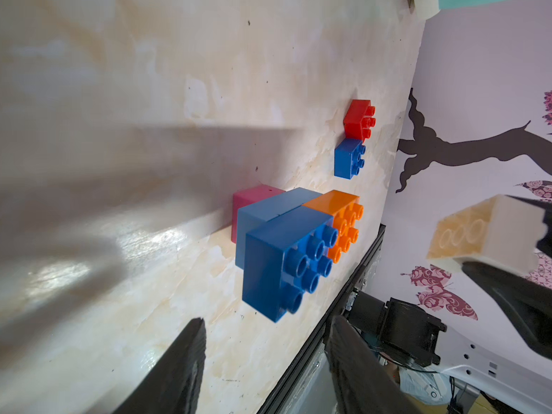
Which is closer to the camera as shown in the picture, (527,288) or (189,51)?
(189,51)

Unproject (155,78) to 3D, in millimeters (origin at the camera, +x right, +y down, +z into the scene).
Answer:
(-46, -46, 86)

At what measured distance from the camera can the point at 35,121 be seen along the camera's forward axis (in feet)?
0.207

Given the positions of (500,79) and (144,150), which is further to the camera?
(500,79)

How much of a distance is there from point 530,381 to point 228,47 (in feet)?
1.747

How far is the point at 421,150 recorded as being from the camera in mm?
626

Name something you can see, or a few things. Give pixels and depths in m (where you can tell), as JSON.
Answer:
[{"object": "pink brick", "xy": [247, 201]}, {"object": "paler blue brick", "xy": [271, 211], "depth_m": 0.121}]

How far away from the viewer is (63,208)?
74 millimetres

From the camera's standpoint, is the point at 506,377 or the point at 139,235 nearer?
the point at 139,235

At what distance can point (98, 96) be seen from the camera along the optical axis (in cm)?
7.3

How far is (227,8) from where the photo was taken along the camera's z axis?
0.104 metres

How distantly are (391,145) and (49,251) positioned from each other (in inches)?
21.70

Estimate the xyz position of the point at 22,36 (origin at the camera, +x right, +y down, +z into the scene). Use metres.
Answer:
(-0.066, -0.041, 0.057)

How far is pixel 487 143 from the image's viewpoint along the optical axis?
0.556 m

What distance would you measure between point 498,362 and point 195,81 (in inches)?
20.57

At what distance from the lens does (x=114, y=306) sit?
3.84 inches

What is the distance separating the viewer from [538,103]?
499 millimetres

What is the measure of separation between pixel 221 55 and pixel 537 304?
0.188 m
